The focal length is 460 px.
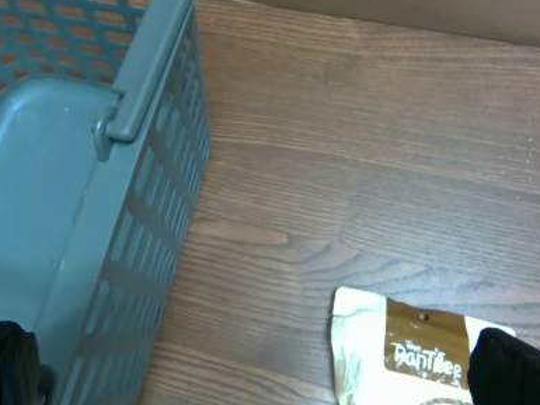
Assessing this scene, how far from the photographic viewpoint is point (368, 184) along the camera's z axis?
0.45 m

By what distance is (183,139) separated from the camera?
1.007 feet

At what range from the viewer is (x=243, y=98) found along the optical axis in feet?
1.57

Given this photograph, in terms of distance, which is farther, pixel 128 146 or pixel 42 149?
pixel 42 149

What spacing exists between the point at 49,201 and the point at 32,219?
0.075ft

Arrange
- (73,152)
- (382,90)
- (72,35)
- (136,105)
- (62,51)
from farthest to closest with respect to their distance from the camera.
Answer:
(382,90), (73,152), (62,51), (72,35), (136,105)

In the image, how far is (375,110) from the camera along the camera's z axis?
47.0 centimetres

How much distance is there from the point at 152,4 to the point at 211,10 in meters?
0.35

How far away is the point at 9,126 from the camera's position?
452mm

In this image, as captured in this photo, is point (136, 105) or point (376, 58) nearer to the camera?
point (136, 105)

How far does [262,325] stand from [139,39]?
0.30 m

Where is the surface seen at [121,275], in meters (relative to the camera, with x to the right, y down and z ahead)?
(-0.077, 0.038, 0.232)

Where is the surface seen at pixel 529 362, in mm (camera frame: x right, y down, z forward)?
(45, 28, 81)

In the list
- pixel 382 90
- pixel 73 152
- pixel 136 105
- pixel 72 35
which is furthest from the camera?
pixel 382 90

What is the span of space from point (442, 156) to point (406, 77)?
0.09 metres

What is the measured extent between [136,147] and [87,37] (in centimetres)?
26.6

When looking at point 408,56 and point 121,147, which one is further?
point 408,56

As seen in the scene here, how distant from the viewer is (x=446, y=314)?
1.337 ft

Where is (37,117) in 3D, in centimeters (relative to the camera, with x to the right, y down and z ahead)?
(-24.1, -8.9, 45.6)

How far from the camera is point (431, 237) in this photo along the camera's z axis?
0.43 metres

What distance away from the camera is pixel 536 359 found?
0.08 m

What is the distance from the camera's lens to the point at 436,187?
0.44 m

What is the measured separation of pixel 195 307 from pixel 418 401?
201 mm
